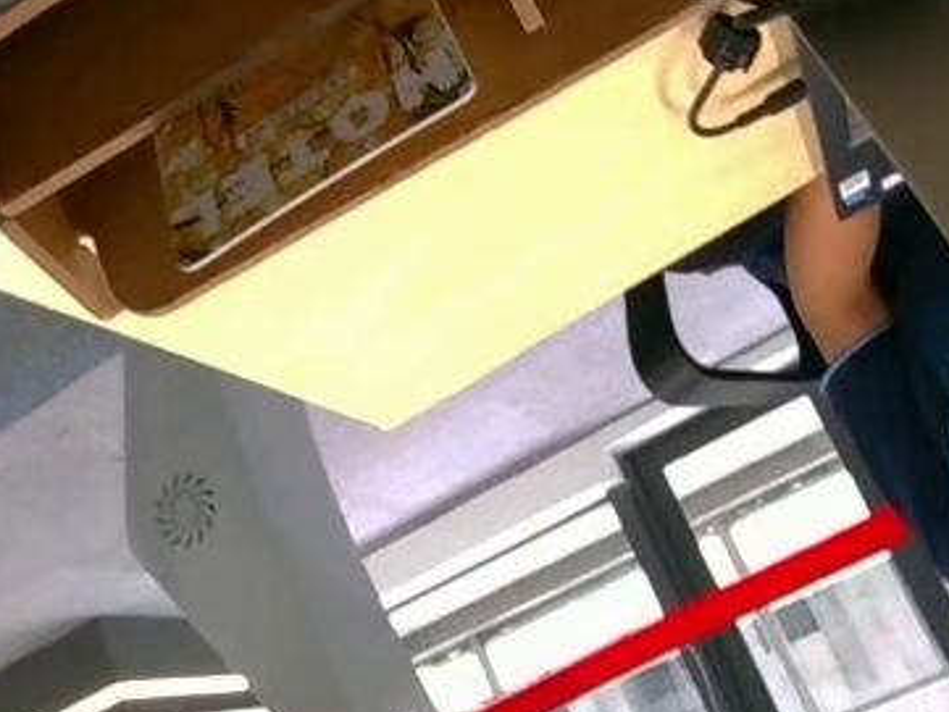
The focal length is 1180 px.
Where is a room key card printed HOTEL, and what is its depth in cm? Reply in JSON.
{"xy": [371, 77], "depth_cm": 18.8}
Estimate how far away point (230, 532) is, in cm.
153.4
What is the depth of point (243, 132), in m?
0.196
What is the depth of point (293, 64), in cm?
20.0
